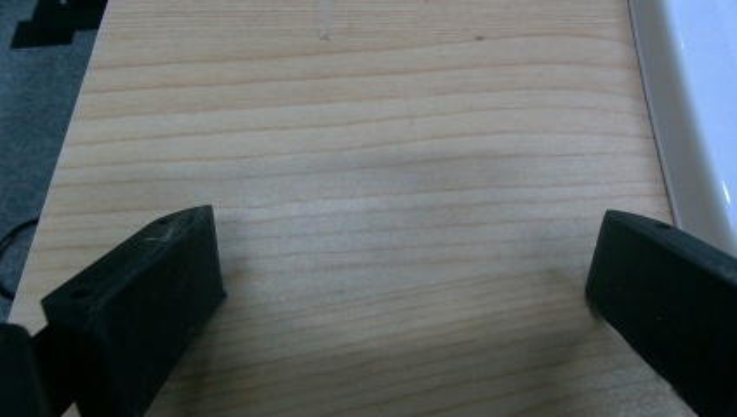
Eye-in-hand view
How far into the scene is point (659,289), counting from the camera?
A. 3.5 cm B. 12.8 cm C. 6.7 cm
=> C
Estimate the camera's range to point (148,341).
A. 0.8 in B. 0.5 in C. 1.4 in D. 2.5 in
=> D
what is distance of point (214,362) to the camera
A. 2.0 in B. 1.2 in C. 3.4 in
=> C
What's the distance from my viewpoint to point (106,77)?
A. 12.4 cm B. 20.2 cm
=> A
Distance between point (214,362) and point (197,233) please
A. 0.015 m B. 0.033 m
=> B
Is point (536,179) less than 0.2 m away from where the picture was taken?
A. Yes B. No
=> A
